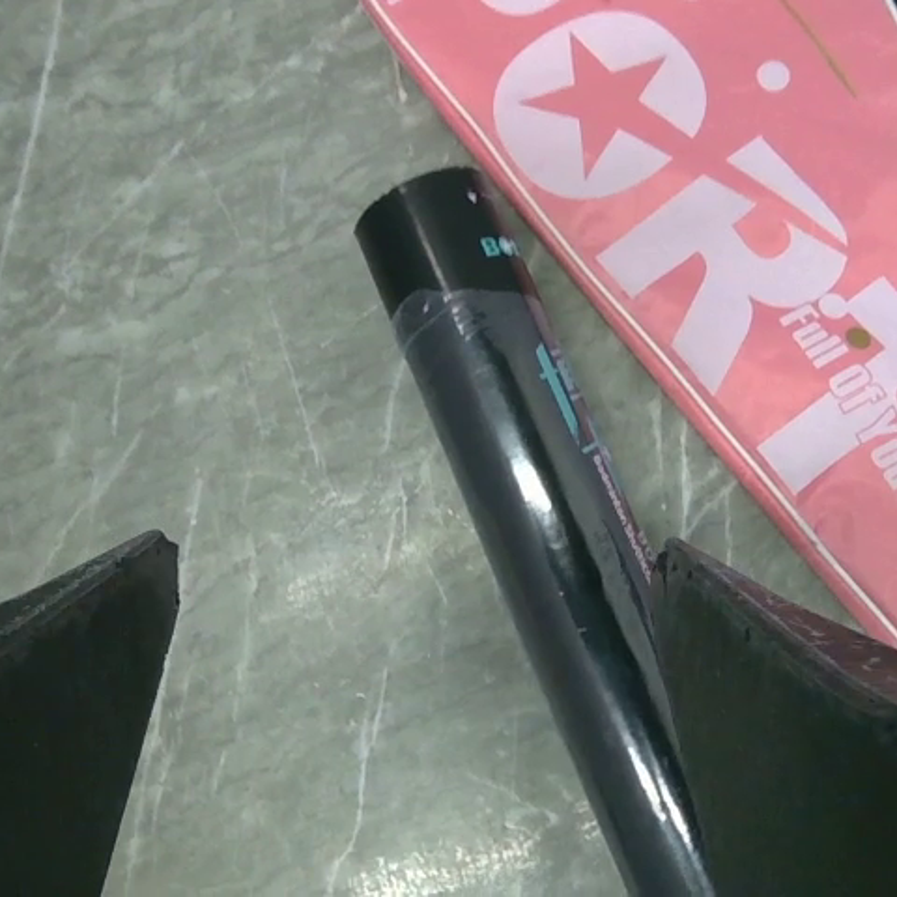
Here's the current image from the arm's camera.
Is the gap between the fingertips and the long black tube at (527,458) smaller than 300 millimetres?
Yes

